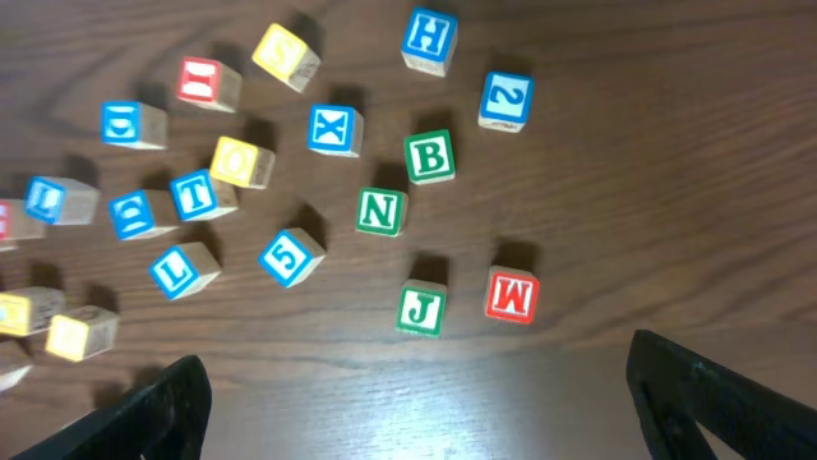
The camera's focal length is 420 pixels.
From the blue-faced cube at (429, 40), in which camera directions and by how much does the green-topped cube at (381, 205) lie? Left/right, up/down, forward/back please. Report lengths in metres. No need to be exact.
Answer: 0.03 m to the left, 0.11 m down, 0.01 m forward.
right or left: the yellow cube at (243, 160) position relative to gripper in the photo?
Answer: Left.
If the green-topped cube at (381, 205) marks the destination, how far should the green picture cube at (429, 151) travel left/right, up/down and forward/back as the camera sees it? Report lengths in metres. No need to be exact.
Answer: 0.03 m to the left, 0.03 m down, 0.01 m forward.
For moving the yellow cube at (243, 160) to the blue-faced cube at (429, 40), state the direction in the image: up or down.
Answer: Up.
